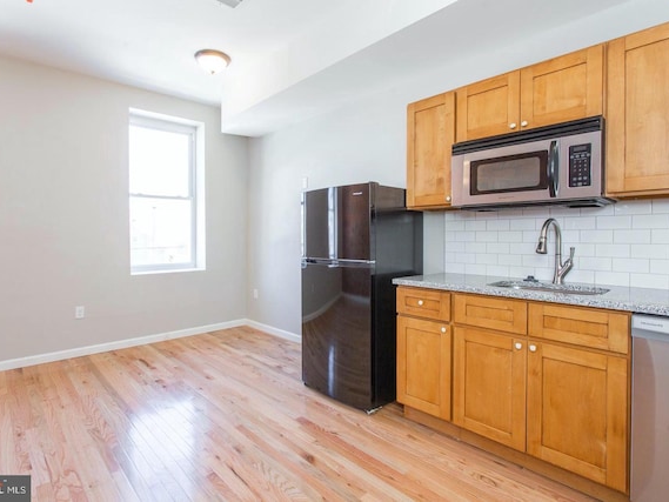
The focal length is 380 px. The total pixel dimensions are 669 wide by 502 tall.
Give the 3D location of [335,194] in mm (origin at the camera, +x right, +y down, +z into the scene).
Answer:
(7, -411, 2757)

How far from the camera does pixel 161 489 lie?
179 cm

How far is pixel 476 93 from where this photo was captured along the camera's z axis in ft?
7.57

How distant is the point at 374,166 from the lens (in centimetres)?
337

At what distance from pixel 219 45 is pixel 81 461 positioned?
10.2 feet

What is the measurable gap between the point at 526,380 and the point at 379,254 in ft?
3.65

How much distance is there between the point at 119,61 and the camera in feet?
11.2

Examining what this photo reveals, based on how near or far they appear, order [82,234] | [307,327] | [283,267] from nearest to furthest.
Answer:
[307,327]
[82,234]
[283,267]

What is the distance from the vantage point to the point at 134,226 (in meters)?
4.19

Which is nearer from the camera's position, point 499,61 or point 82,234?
point 499,61

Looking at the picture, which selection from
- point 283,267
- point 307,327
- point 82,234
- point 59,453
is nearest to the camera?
point 59,453

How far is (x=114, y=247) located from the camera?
392 centimetres

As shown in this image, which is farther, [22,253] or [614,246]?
[22,253]

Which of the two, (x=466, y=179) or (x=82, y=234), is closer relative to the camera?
(x=466, y=179)

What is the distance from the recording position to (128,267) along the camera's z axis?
4.03 meters

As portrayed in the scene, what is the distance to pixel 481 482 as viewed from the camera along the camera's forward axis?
188cm

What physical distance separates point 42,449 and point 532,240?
124 inches

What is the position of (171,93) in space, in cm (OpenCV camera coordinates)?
(-183, -176, 419)

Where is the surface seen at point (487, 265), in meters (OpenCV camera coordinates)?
(1.06, 0.10, 2.66)

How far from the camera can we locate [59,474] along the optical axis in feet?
6.16

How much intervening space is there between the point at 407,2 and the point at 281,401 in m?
2.74

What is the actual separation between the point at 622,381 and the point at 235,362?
9.62 feet

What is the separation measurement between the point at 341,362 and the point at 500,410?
1.08 m
